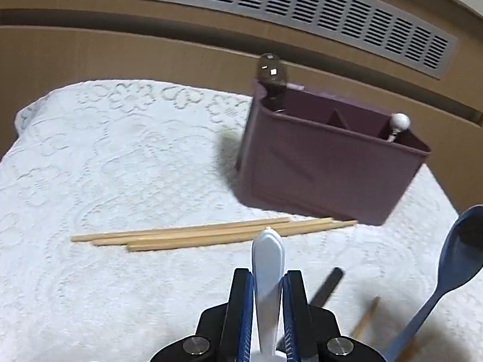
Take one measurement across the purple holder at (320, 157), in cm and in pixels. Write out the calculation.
Real size ≈ 13.2 cm
Edges: (318, 216), (346, 100)
Apparent size = sqrt((346 - 318)^2 + (216 - 100)^2) = 119 px
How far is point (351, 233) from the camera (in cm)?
35.9
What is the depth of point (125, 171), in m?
0.331
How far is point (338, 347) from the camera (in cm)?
7.1
